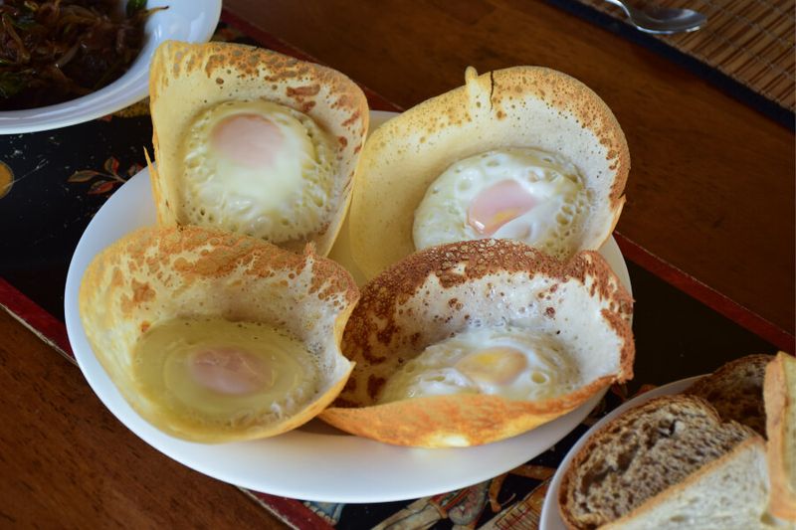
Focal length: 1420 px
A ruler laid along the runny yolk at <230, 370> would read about 43 mm.
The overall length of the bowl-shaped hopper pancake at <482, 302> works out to 174 mm.
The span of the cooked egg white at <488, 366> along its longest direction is 96 mm.
